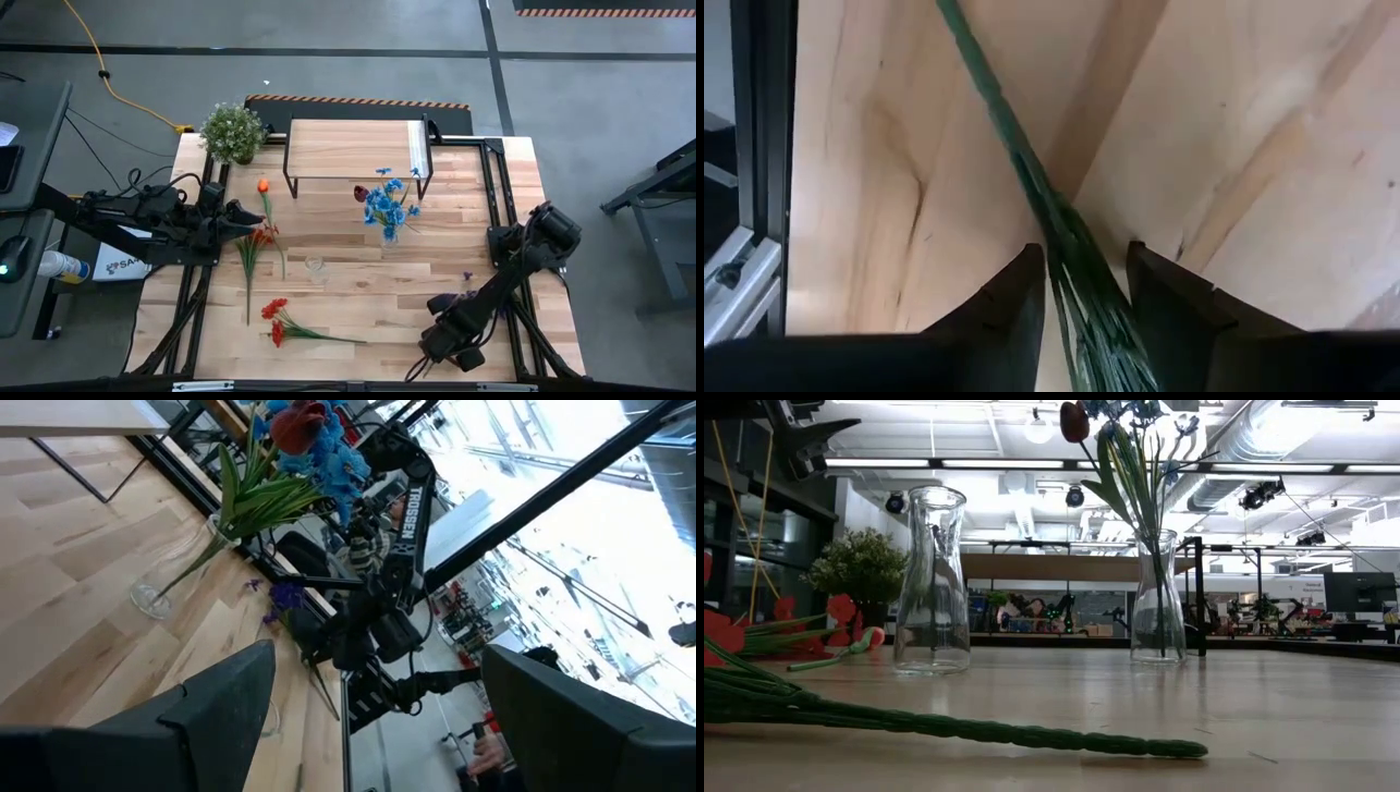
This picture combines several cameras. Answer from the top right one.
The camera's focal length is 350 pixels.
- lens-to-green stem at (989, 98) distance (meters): 0.081
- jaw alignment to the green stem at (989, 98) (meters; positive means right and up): (-0.027, 0.048)
